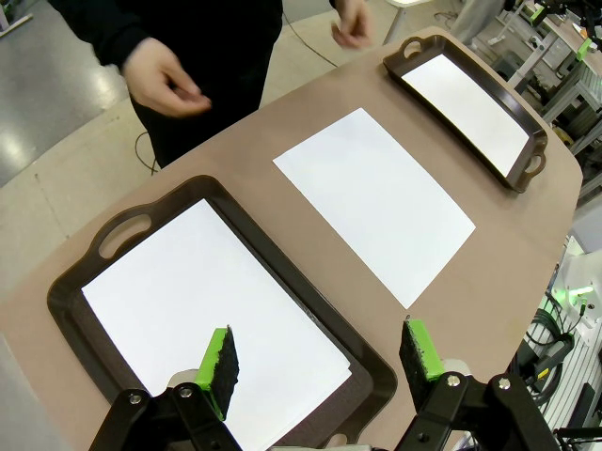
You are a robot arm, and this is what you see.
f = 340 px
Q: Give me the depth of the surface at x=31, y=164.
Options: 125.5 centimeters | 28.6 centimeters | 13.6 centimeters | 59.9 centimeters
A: 125.5 centimeters
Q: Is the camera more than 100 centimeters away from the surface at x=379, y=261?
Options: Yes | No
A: No
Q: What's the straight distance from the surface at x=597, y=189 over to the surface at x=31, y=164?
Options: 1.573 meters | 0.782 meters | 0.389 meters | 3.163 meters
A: 3.163 meters
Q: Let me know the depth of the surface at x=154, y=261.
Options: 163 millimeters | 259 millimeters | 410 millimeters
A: 410 millimeters
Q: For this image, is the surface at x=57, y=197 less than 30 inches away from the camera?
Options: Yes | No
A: No
